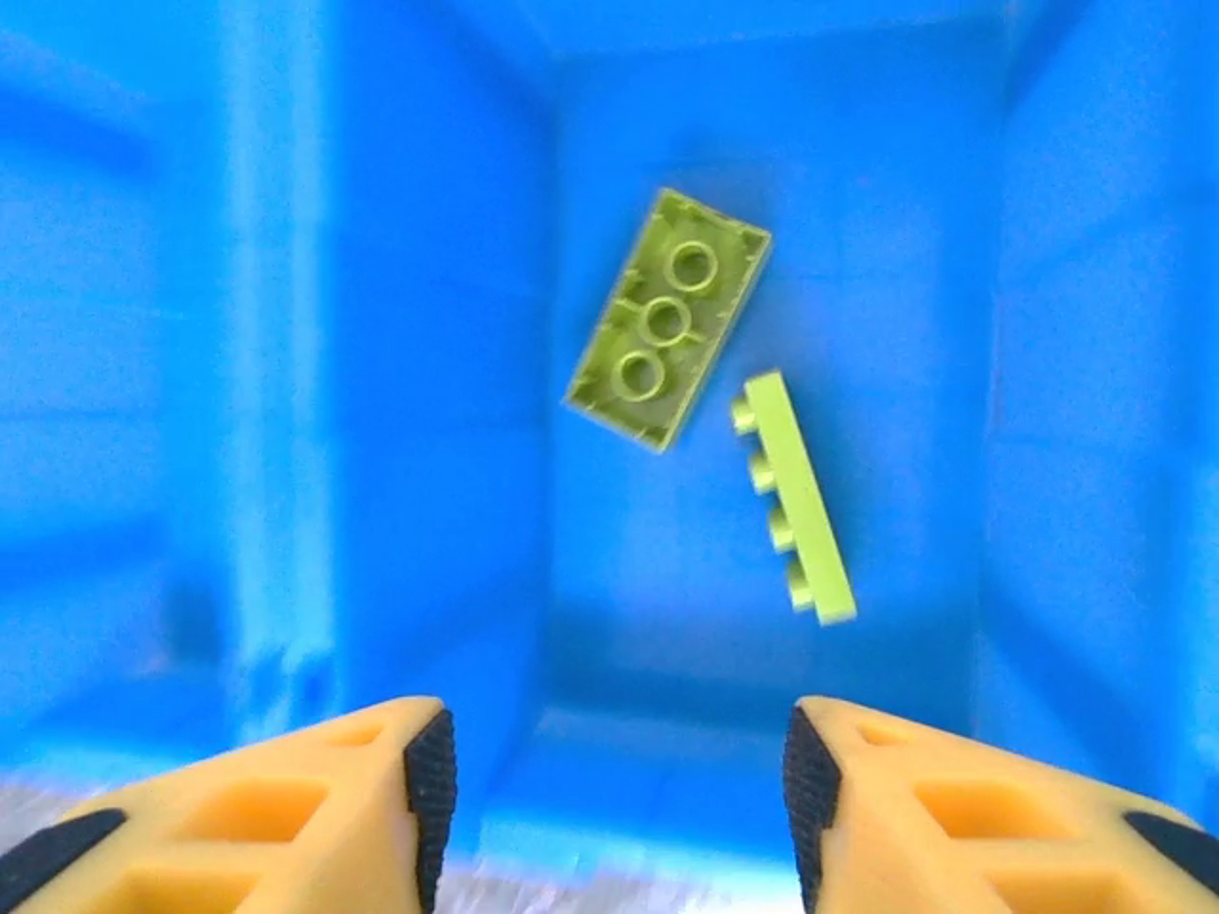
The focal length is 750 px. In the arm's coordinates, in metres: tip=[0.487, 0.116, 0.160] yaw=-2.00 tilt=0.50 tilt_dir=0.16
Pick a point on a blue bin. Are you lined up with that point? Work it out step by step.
Blue bin: pixel (315, 237)
Where the gripper would land: (748, 550)
Gap right in the image ≈ -0.061 m
Gap up in the image ≈ 0.070 m
Image right, in the arm's axes = (cos(yaw), sin(yaw)) = (cos(-2.00), sin(-2.00)) = (-0.416, -0.909)
Image up, in the arm's axes = (-sin(yaw), cos(yaw)) = (0.909, -0.416)
Move = gap right × image right + gap up × image up = -0.061 × (-0.416, -0.909) + 0.070 × (0.909, -0.416) = (0.089, 0.026) m
Goal = tip + move = (0.487, 0.116) + (0.089, 0.026) = (0.576, 0.142) m
Length of the move = √(0.089² + 0.026²) = 0.093 m
Lined up (within 0.02 m)? 0.093 ≥ 0.02, so no
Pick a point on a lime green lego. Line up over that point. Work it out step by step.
Lime green lego: pixel (696, 261)
Where the gripper would land: (748, 550)
Gap right in the image ≈ -0.012 m
Gap up in the image ≈ 0.080 m
Image right, in the arm's axes = (cos(yaw), sin(yaw)) = (cos(-2.00), sin(-2.00)) = (-0.416, -0.909)
Image up, in the arm's axes = (-sin(yaw), cos(yaw)) = (0.909, -0.416)
Move = gap right × image right + gap up × image up = -0.012 × (-0.416, -0.909) + 0.080 × (0.909, -0.416) = (0.078, -0.022) m
Goal = tip + move = (0.487, 0.116) + (0.078, -0.022) = (0.565, 0.094) m
Length of the move = √(0.078² + (-0.022)²) = 0.081 m
Lined up already (within 0.02 m)? 0.081 ≥ 0.02, so no
